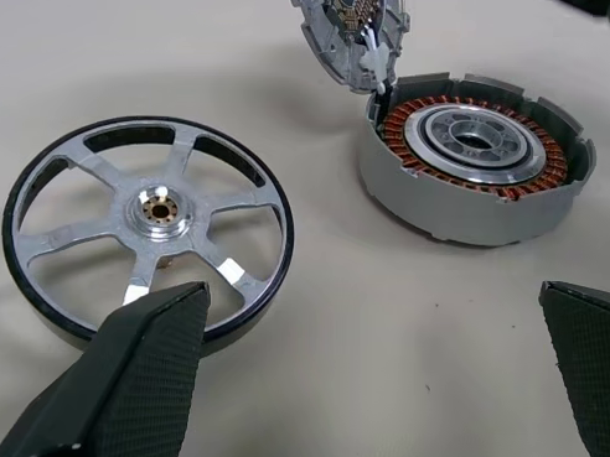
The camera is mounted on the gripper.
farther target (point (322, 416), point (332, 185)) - point (332, 185)
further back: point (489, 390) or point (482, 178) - point (482, 178)
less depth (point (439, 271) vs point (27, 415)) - point (27, 415)
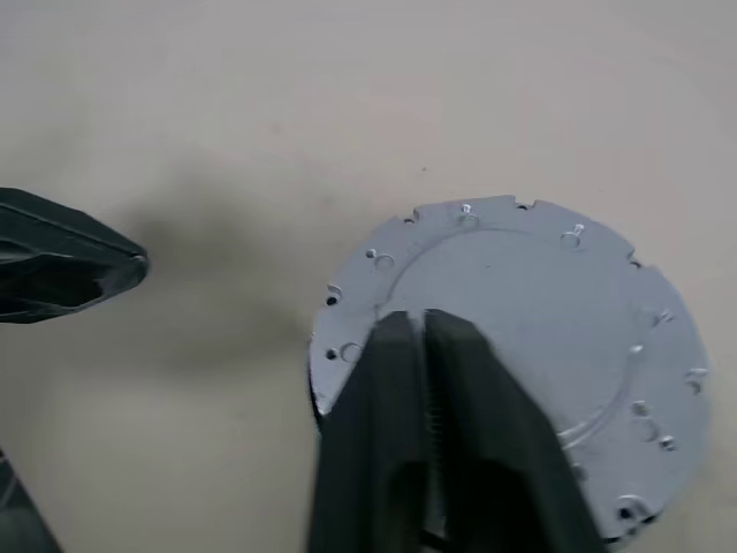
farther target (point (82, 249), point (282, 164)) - point (282, 164)
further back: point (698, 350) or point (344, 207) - point (344, 207)
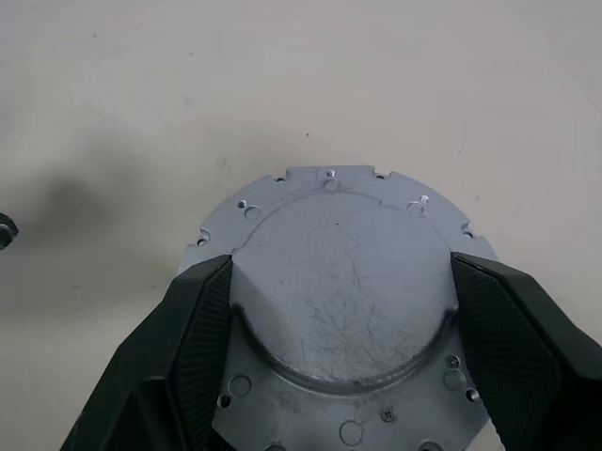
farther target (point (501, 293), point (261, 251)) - point (261, 251)
